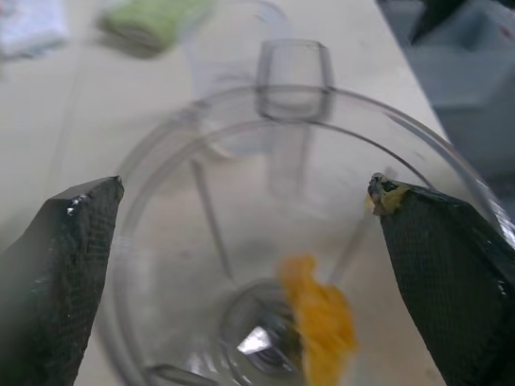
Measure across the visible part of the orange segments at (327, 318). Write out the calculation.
Physical size: about 3.3 cm
Endpoints: (296, 326), (351, 313)
Apparent size = sqrt((351 - 296)^2 + (326 - 313)^2) = 57 px
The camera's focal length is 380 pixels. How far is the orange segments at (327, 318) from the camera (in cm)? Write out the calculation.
Distance = focal length * physical size / apparent size = 380 * 3.3 / 57 = 22.0 cm
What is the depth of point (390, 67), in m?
0.418
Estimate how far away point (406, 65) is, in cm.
42.1
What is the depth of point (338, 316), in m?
0.215
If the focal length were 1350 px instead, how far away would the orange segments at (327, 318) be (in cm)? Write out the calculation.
Distance = focal length * physical size / apparent size = 1350 * 3.3 / 57 = 78.2 cm
